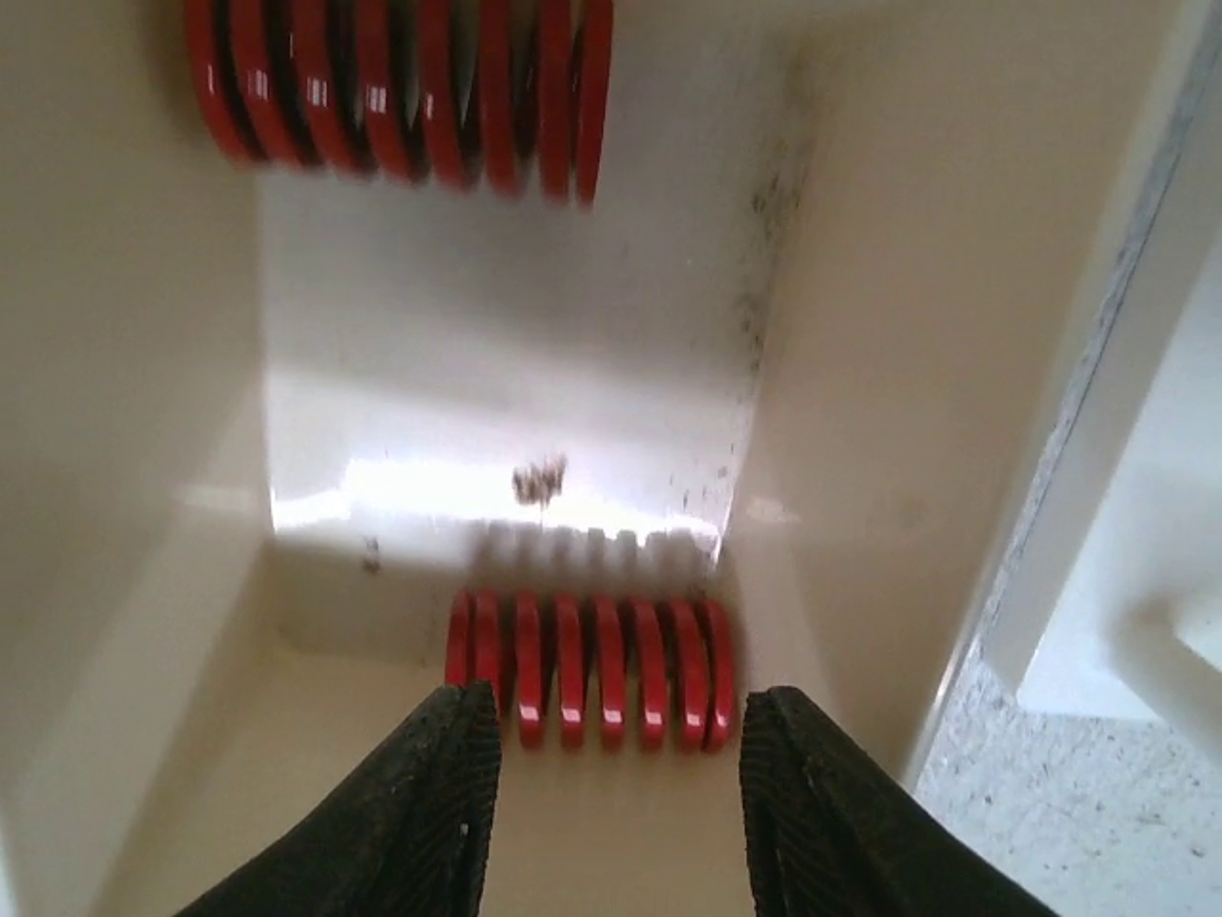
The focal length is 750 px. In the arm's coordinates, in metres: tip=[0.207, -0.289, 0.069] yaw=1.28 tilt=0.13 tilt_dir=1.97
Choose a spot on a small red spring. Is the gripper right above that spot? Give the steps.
Small red spring: at (524, 644)
Going straight down, the gripper lands at: (601, 530)
Offset right in the picture ≈ -0.016 m
Offset up in the picture ≈ -0.011 m
Picture right, in the arm's axes = (cos(yaw), sin(yaw)) = (cos(1.28), sin(1.28)) = (0.287, 0.958)
Picture up, in the arm's axes = (-sin(yaw), cos(yaw)) = (-0.958, 0.287)
Move = offset right × picture right + offset up × picture up = -0.016 × (0.287, 0.958) + (-0.011) × (-0.958, 0.287) = (0.006, -0.018) m
Target = tip + move = (0.207, -0.289) + (0.006, -0.018) = (0.213, -0.307) m
Distance to move = √(0.006² + (-0.018)²) = 0.019 m
Lined up (within 0.02 m)? 0.019 < 0.02, so yes
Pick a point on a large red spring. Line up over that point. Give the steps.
Large red spring: at (417, 90)
Going straight down, the gripper lands at: (601, 530)
Offset right in the picture ≈ -0.023 m
Offset up in the picture ≈ 0.077 m
Picture right, in the arm's axes = (cos(yaw), sin(yaw)) = (cos(1.28), sin(1.28)) = (0.287, 0.958)
Picture up, in the arm's axes = (-sin(yaw), cos(yaw)) = (-0.958, 0.287)
Move = offset right × picture right + offset up × picture up = -0.023 × (0.287, 0.958) + 0.077 × (-0.958, 0.287) = (-0.080, 0.000) m
Target = tip + move = (0.207, -0.289) + (-0.080, 0.000) = (0.127, -0.289) m
Distance to move = √((-0.080)² + 0.000²) = 0.080 m
Lined up before the move (within 0.02 m)? 0.080 ≥ 0.02, so no
